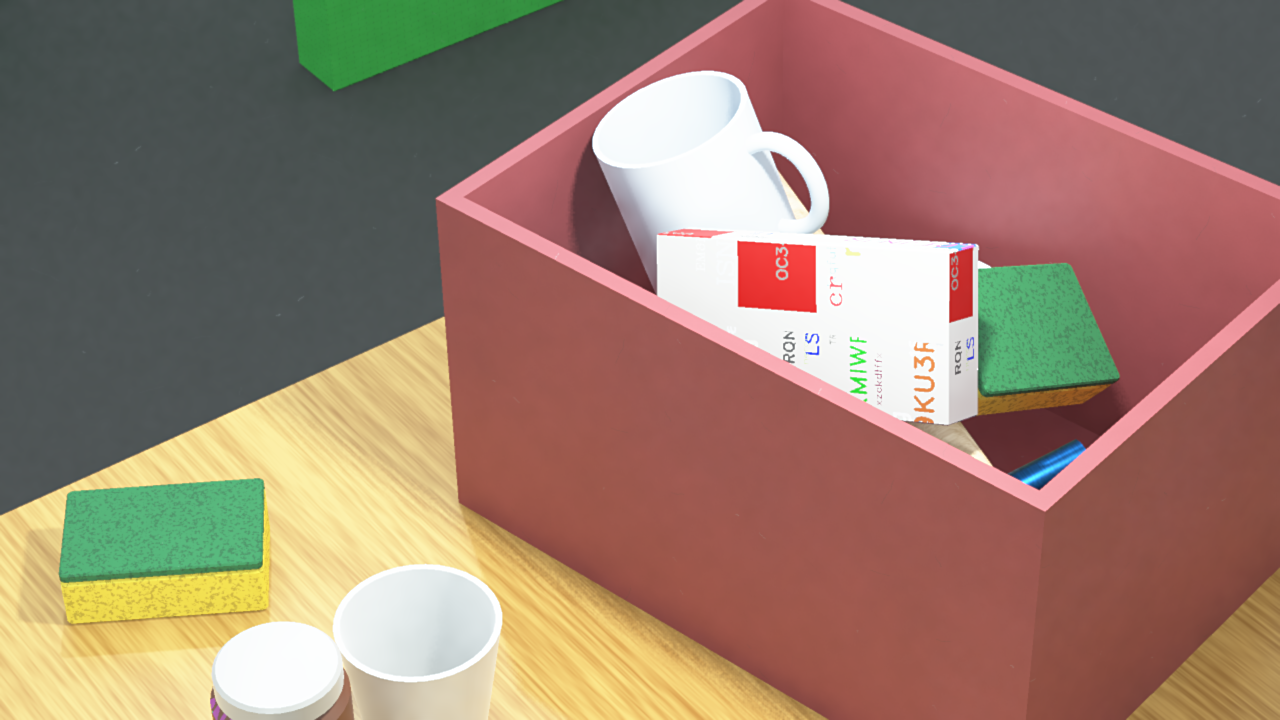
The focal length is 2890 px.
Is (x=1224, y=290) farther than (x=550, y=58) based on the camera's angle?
No

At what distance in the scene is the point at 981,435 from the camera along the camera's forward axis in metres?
1.745

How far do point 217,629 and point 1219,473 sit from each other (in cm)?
56.1

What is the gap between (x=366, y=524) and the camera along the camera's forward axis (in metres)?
1.696

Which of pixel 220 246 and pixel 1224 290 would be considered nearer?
pixel 1224 290

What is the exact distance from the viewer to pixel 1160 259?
163.8 cm

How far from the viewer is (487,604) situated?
4.999ft

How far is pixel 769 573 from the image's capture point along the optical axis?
153.6 cm

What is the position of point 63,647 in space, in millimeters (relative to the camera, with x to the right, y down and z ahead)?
(-323, 161, 1620)

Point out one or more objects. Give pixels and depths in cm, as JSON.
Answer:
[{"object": "sponge", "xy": [1037, 340], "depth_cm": 157.3}]

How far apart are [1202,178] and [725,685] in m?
0.382

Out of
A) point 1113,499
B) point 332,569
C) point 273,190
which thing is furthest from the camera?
point 273,190

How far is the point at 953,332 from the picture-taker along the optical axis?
58.46 inches

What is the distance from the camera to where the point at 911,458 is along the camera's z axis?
4.629ft

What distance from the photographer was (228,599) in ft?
5.350

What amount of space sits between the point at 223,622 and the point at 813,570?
0.351 m

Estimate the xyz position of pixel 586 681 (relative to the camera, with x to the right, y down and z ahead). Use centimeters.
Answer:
(-2.9, 17.7, 159.1)

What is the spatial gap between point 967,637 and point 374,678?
11.89 inches
